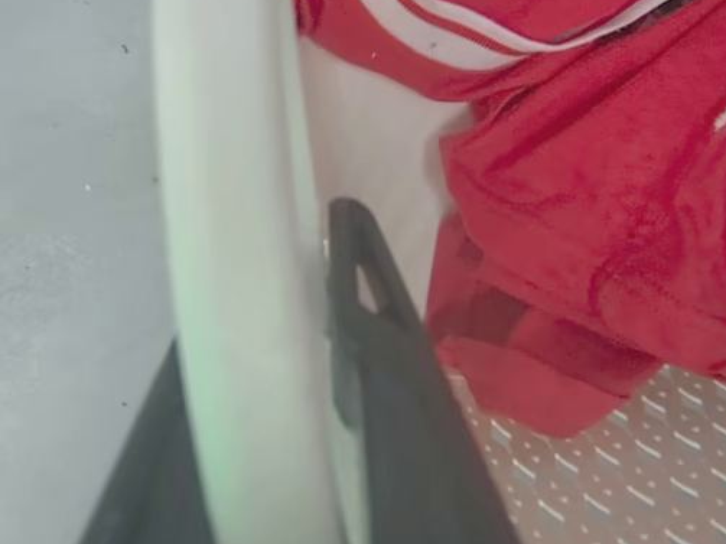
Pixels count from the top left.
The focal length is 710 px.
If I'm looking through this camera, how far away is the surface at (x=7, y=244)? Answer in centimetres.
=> 22.5cm
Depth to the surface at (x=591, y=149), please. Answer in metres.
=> 0.217m
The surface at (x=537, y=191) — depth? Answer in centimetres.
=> 22.4cm
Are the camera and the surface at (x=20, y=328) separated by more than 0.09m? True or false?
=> true
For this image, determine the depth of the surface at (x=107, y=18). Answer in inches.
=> 8.2in
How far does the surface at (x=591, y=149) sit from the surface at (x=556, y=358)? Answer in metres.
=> 0.067m
